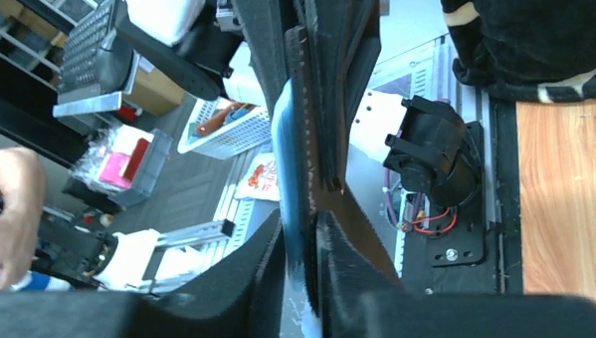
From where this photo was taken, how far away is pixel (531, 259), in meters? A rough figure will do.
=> 0.43
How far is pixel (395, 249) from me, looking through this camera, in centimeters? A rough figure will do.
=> 55
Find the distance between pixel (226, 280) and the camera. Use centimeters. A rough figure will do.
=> 9
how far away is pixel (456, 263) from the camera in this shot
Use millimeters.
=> 479
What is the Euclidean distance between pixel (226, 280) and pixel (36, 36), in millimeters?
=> 4883
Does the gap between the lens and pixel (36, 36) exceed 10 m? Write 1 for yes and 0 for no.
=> 0
